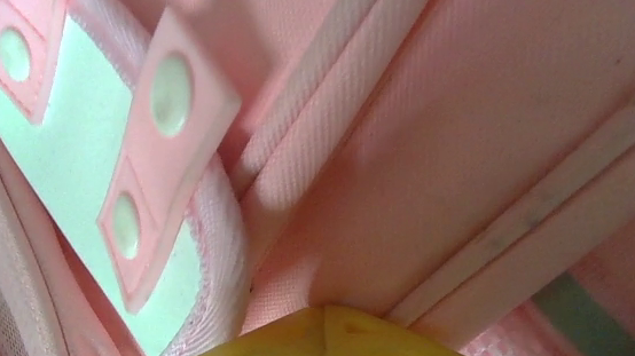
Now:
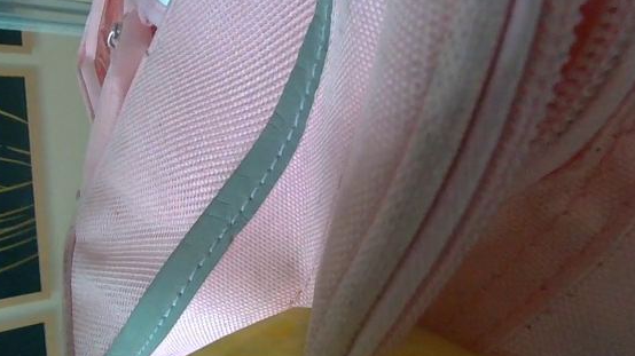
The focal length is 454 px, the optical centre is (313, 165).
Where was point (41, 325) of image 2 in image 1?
out of view
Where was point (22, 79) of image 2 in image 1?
out of view
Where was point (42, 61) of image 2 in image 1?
out of view
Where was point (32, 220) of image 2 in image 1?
out of view
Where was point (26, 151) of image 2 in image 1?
out of view
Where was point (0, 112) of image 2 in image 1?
out of view
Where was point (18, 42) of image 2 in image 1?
out of view
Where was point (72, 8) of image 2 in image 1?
out of view
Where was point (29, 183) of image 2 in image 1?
out of view
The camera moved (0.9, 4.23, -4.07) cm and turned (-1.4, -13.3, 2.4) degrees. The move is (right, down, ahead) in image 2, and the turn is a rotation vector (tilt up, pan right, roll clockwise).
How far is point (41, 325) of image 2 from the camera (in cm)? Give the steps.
Match in image 1: out of view, so can't triangulate
Depth ≈ 62.4 cm
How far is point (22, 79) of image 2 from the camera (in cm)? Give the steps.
Match in image 1: out of view, so can't triangulate
Depth ≈ 63.8 cm
